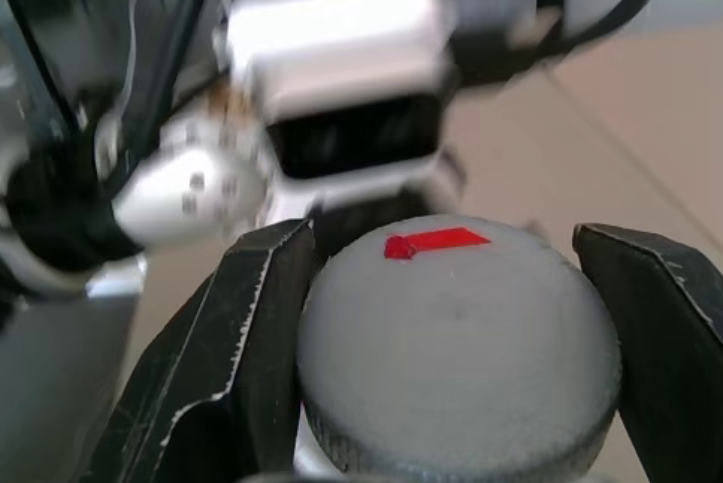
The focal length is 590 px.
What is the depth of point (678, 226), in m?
0.42
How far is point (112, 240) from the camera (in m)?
0.25
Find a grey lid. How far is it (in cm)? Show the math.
Location: (459, 370)
Opposite edges: (301, 377), (616, 349)
Span in the image = √((616 - 301)² + (377 - 349)²) = 316 px
True span ≈ 4.3 cm
Depth = focal length × true span / span in the image = 590 × 4.3 / 316 = 8.0 cm
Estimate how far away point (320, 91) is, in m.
0.12
